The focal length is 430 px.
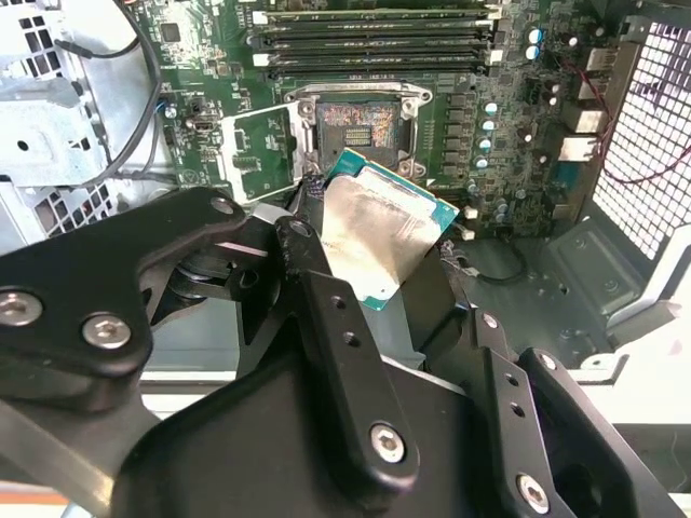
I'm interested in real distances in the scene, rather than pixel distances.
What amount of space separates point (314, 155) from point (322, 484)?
0.281 m

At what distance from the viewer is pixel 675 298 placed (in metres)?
0.224

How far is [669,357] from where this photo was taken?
234mm

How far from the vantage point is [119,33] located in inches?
11.34

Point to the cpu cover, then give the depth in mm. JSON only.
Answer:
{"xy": [260, 151], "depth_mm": 322}

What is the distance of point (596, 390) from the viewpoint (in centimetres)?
24.7

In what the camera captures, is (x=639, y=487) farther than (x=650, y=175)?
No

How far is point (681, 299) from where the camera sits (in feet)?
0.734

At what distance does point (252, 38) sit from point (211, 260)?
21.4 cm

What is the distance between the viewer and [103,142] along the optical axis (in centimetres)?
32.9

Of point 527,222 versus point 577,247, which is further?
point 527,222

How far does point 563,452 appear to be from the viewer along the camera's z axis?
9.4 centimetres

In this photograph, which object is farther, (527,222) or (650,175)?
(527,222)

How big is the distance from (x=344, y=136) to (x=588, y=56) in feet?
0.538

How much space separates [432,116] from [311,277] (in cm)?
24.8

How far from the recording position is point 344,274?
0.156m

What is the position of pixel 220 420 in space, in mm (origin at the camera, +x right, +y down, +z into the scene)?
(-17, 23, 61)

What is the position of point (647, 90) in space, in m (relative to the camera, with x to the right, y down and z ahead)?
(0.171, -0.094, 0.238)
